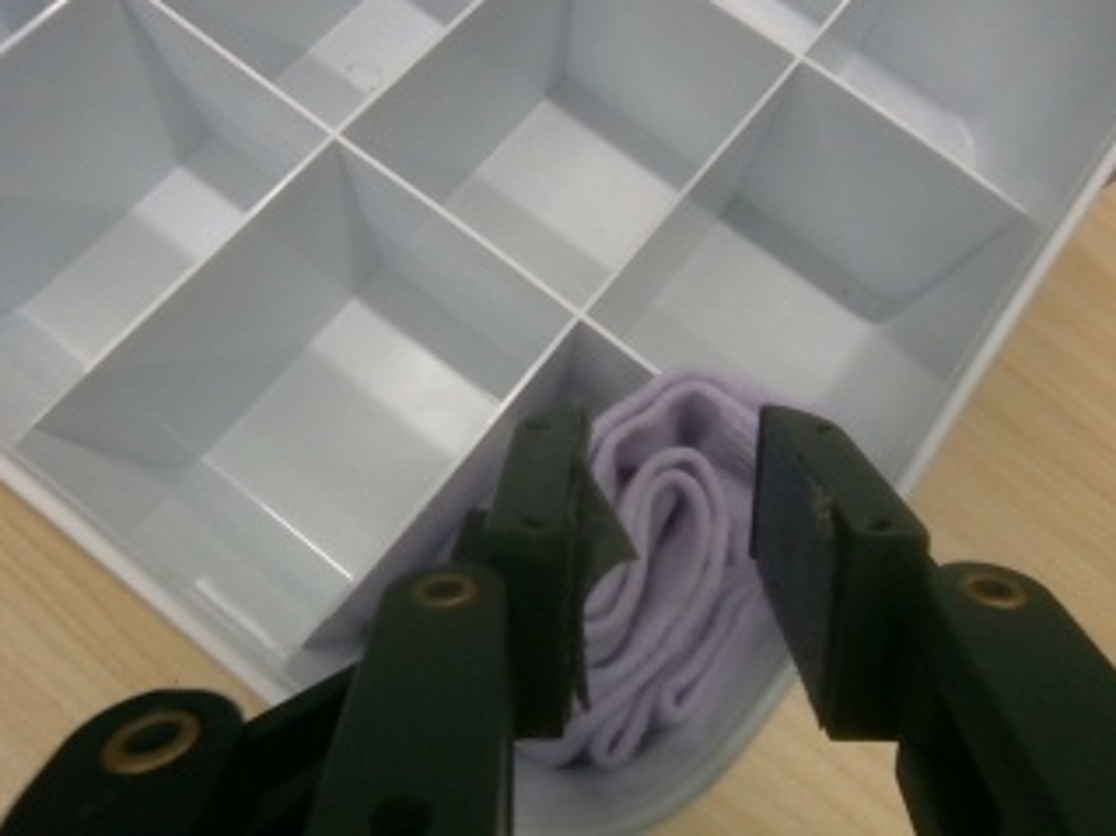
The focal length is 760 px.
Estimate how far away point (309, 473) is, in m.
0.186
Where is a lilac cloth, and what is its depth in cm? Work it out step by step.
Pixel: (676, 603)
Edges: (625, 761), (715, 380)
Size in the image = √((715 − 625)² + (761 − 380)²) = 391 px
True size ≈ 6.3 cm
Distance = focal length × true size ÷ size in the image = 760 × 6.3 ÷ 391 = 12.2 cm
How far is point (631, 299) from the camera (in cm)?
17.6
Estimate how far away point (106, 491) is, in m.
0.140
